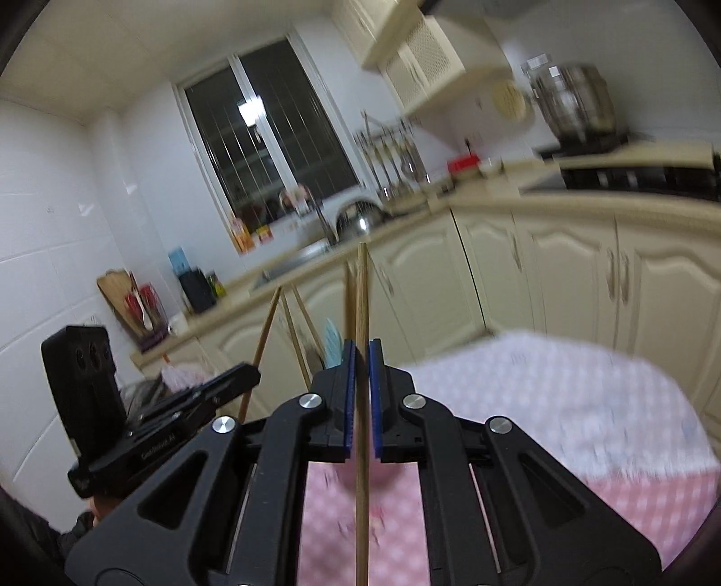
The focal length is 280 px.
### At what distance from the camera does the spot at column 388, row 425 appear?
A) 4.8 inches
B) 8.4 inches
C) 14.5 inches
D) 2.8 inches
D) 2.8 inches

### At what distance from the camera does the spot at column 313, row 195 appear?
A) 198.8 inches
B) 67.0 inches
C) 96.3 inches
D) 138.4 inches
B) 67.0 inches

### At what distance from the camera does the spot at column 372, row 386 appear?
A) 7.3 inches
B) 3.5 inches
B) 3.5 inches

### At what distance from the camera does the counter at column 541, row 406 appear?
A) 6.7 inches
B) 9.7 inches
B) 9.7 inches

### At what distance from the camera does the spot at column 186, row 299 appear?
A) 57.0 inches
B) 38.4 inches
A) 57.0 inches

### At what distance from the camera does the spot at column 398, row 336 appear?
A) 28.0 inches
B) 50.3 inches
B) 50.3 inches

